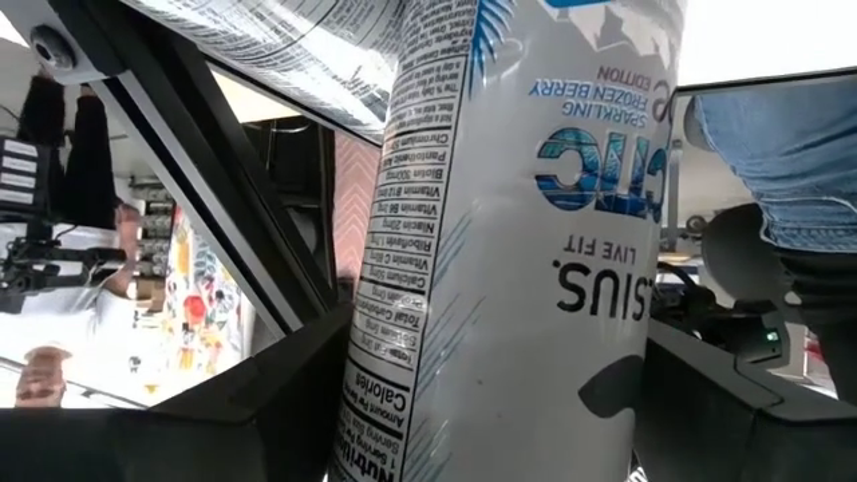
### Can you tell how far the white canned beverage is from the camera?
Around 7.0 centimetres.

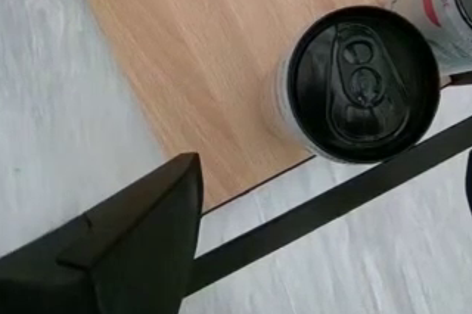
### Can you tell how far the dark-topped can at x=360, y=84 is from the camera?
Around 16.4 centimetres.

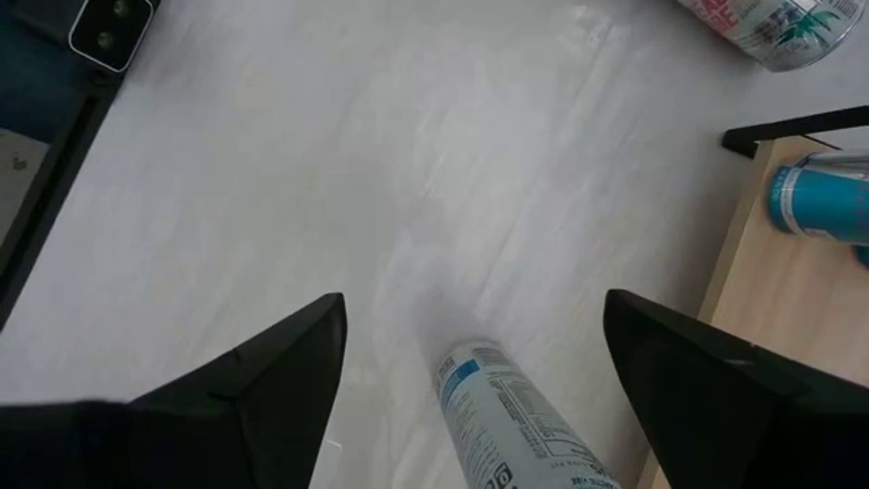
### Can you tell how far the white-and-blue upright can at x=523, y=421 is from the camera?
Around 20.7 centimetres.

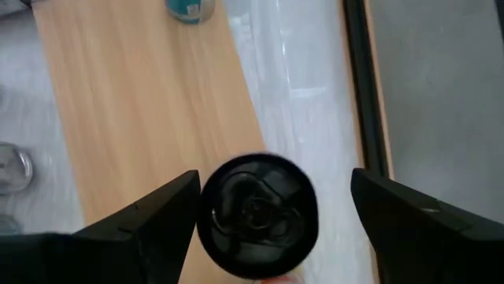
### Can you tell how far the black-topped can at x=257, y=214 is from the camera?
Around 10.3 centimetres.

